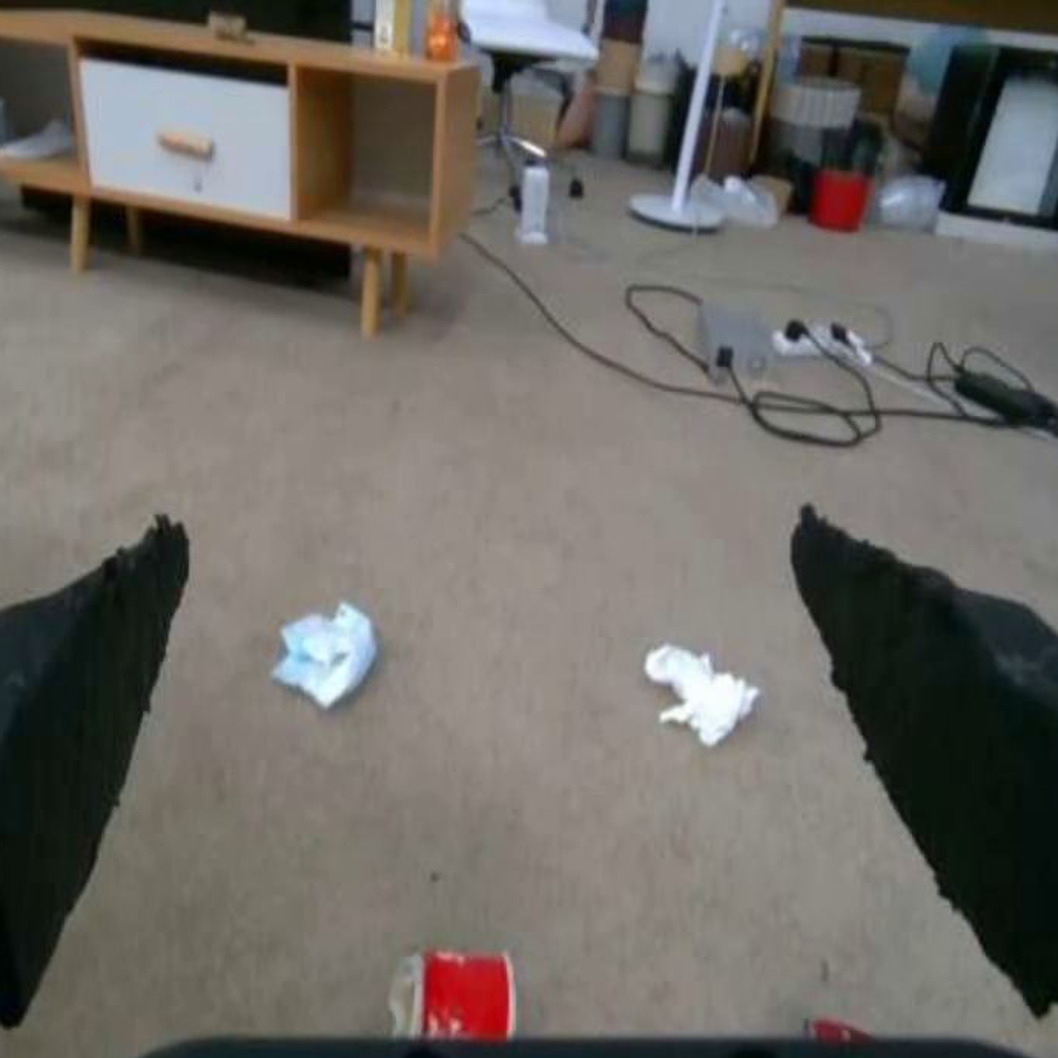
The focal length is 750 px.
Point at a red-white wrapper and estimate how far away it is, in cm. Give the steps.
Position in the image: (453, 995)
Opposite edges: (390, 993), (515, 997)
Size in pixels = √((515 - 390)² + (997 - 993)²) = 125 px
True size ≈ 8.8 cm
Depth = focal length · true size / size in pixels = 750 · 8.8 / 125 = 52.8 cm
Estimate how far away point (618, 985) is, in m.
0.553
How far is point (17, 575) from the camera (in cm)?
85.0
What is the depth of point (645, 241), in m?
2.344
